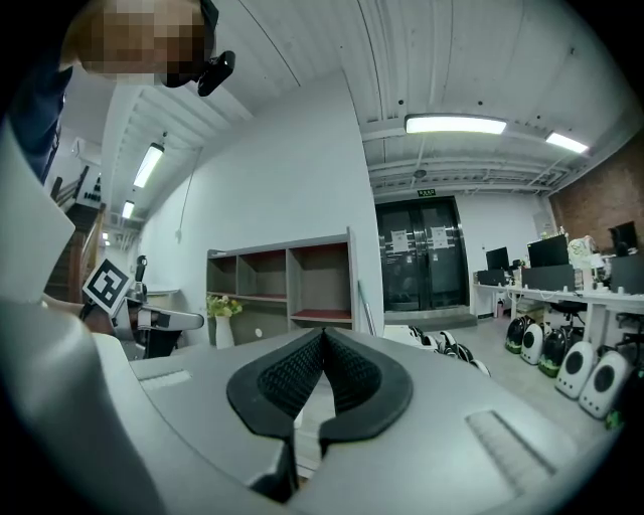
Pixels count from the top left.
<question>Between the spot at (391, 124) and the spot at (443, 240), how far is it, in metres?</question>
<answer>About 2.53 m.</answer>
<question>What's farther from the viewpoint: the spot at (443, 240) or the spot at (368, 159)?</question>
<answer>The spot at (443, 240).</answer>
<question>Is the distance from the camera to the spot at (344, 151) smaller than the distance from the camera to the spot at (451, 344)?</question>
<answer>Yes.</answer>
